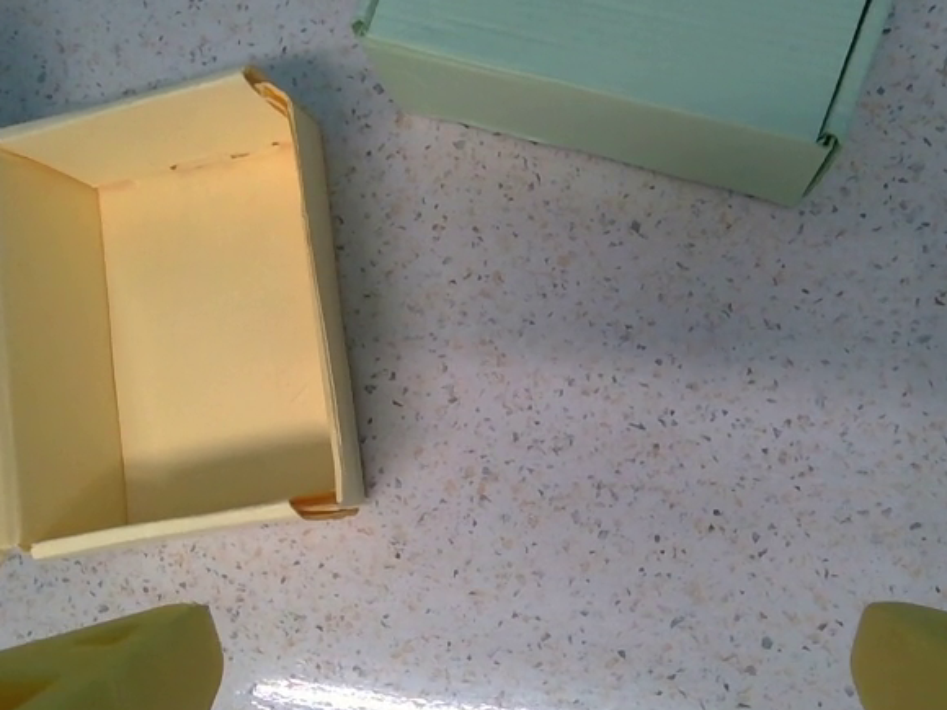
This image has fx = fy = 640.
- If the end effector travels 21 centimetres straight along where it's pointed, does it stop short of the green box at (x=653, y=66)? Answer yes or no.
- No
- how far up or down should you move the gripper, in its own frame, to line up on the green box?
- Up: 7.7 centimetres
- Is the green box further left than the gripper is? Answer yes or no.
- No
